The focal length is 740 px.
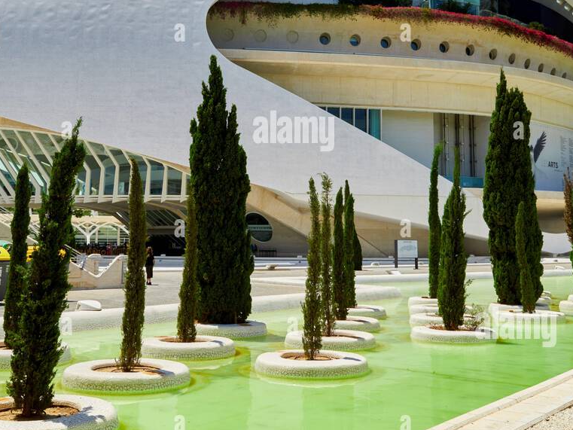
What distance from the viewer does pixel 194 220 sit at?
10164 mm

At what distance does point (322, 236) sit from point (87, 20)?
938 inches

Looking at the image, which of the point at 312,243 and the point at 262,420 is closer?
the point at 262,420

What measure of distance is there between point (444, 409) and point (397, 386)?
1.15 meters

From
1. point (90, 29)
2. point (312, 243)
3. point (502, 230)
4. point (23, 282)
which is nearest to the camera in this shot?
point (23, 282)

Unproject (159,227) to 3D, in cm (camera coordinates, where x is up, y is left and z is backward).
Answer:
(-62, 667, -3922)

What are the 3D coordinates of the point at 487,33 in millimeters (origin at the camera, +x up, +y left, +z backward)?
(9070, -10061, -36636)

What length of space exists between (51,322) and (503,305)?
10.9m

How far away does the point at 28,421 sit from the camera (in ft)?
18.4

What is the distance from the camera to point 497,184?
589 inches

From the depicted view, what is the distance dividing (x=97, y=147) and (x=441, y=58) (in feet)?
56.5

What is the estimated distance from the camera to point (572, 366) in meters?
9.18

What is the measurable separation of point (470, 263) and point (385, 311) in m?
17.8

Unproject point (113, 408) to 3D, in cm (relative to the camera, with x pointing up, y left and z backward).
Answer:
(-156, 140, -615)

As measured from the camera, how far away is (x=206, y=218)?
11.5m

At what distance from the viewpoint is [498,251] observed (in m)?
14.9

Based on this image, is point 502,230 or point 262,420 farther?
point 502,230

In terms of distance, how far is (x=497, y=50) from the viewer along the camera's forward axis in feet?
124

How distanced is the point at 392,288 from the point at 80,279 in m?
8.01

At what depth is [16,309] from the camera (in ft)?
25.4

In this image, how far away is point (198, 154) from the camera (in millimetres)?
11773

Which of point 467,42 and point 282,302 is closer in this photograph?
point 282,302

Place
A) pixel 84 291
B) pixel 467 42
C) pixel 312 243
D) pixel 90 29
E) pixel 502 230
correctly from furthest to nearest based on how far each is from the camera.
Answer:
pixel 467 42
pixel 90 29
pixel 84 291
pixel 502 230
pixel 312 243
